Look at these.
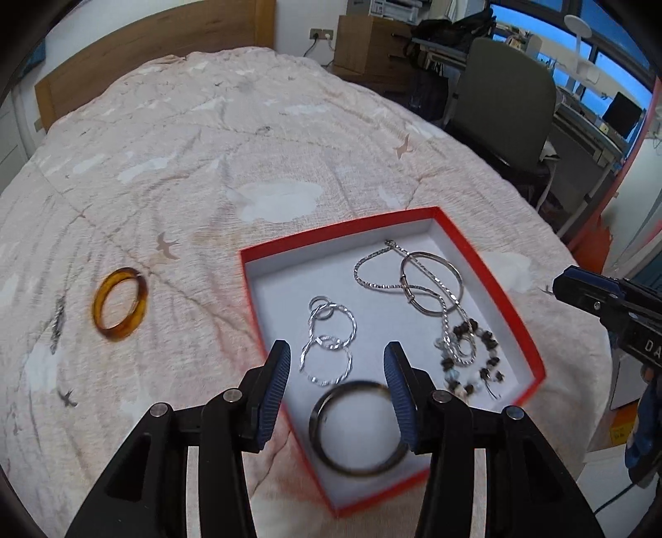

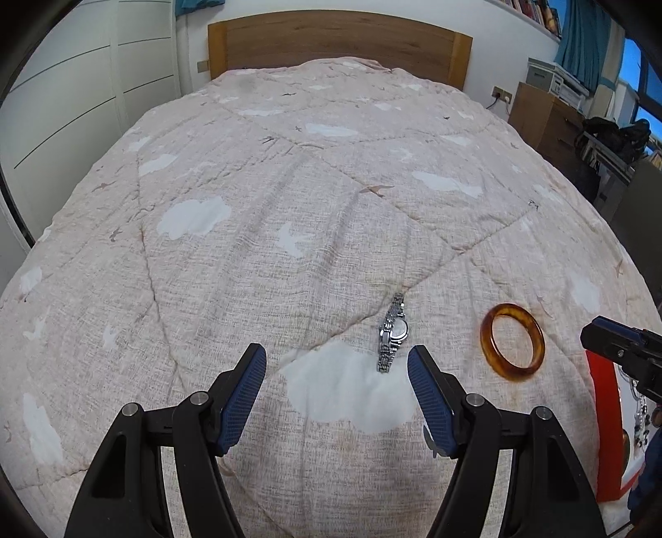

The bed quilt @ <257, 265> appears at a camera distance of 0.22 m.
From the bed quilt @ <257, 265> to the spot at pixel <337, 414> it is 0.14 m.
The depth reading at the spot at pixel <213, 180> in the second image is 0.32 m.
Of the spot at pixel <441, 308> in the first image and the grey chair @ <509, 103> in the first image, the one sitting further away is the grey chair @ <509, 103> in the first image.
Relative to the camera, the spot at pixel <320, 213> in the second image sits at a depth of 0.28 m.
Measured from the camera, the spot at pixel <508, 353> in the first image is 0.20 m away.
